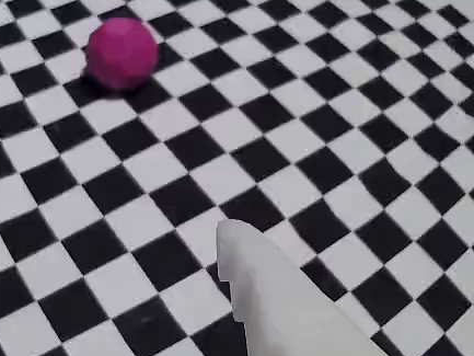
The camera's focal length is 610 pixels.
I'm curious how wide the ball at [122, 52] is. Something like 3.4 centimetres.
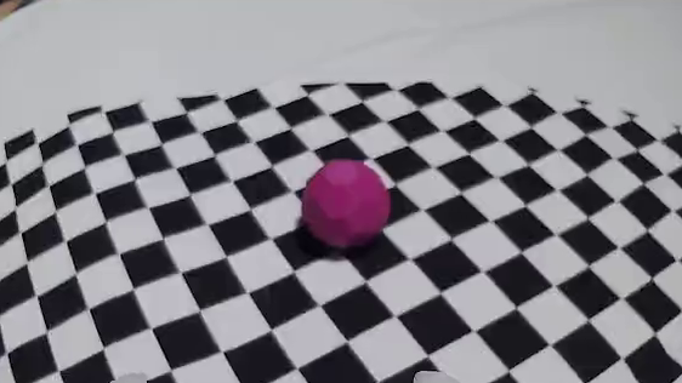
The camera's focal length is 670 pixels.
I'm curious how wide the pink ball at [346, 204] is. Something like 3.4 centimetres.
